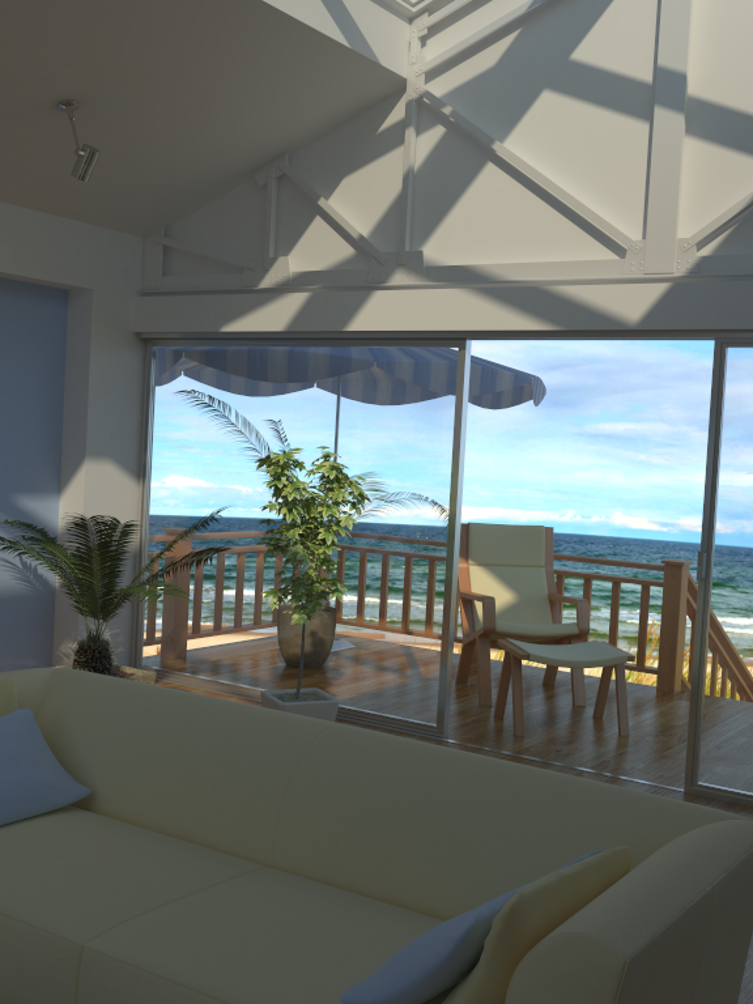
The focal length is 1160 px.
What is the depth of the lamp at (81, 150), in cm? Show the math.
Endpoints: (71, 99), (86, 182)
Physical size: about 37.8 cm
Size in the image = sqrt((86 - 71)^2 + (182 - 99)^2) = 84 px
Depth = focal length * physical size / size in the image = 1160 * 37.8 / 84 = 522.0 cm
